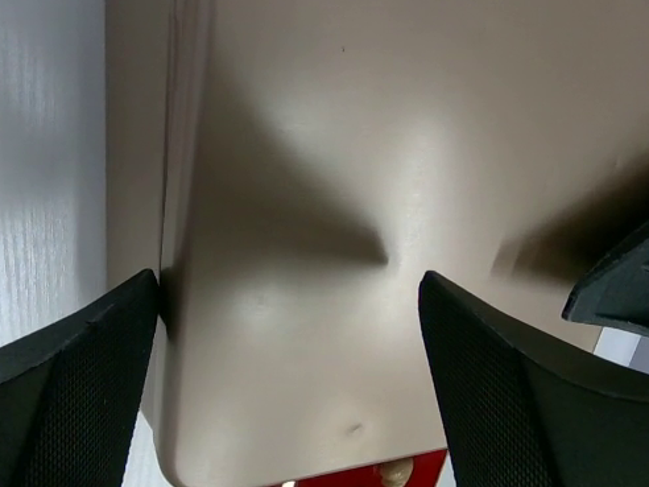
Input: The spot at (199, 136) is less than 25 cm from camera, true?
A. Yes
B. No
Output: A
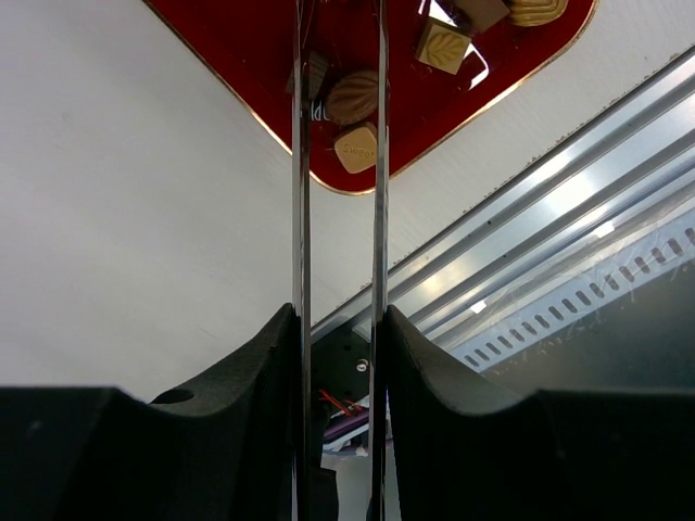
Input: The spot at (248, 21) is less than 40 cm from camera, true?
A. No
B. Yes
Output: B
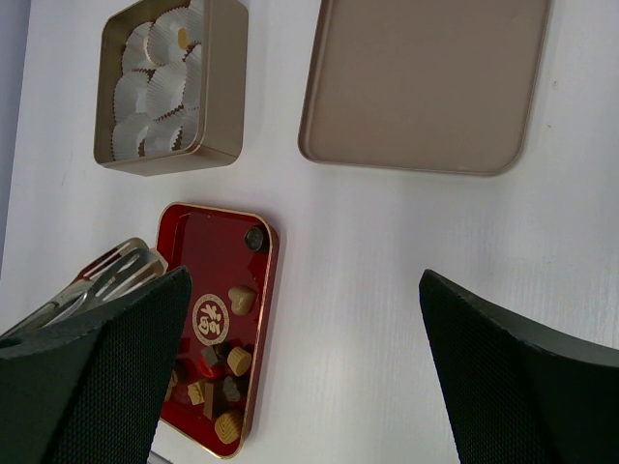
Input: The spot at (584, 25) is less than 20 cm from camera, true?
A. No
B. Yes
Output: A
